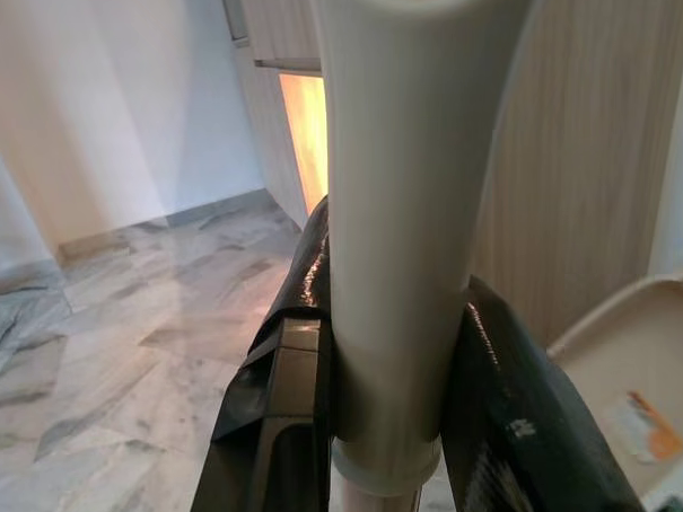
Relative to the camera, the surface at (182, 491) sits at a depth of 97.4cm.
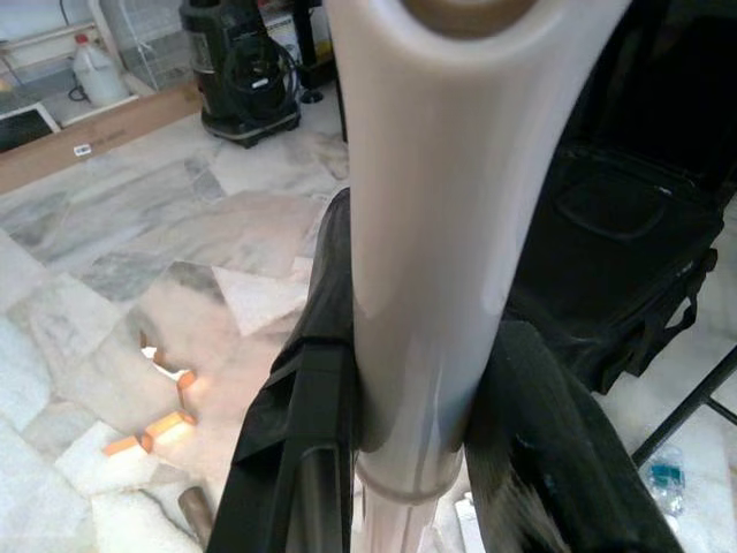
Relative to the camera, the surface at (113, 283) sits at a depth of 111.7cm.
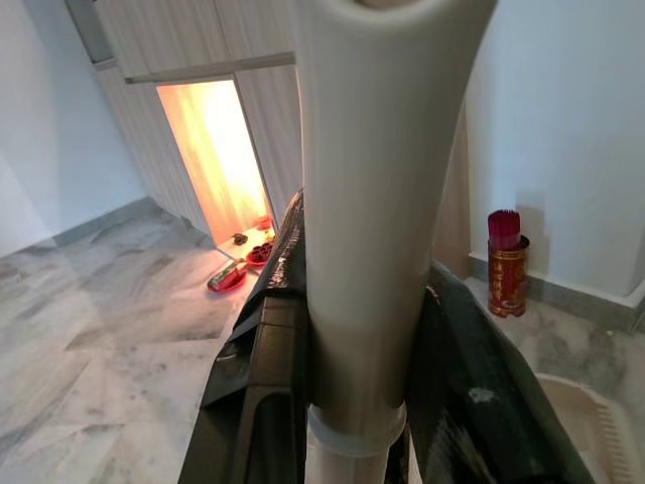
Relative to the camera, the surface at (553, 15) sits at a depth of 84.0cm.
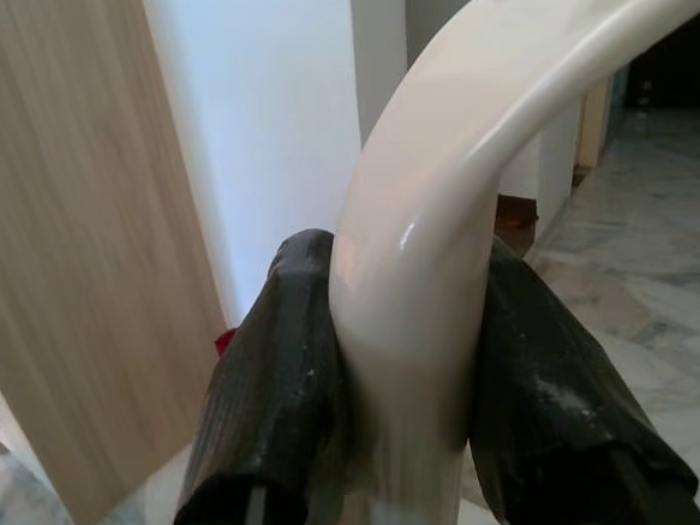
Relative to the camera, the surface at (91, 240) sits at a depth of 85.0cm.
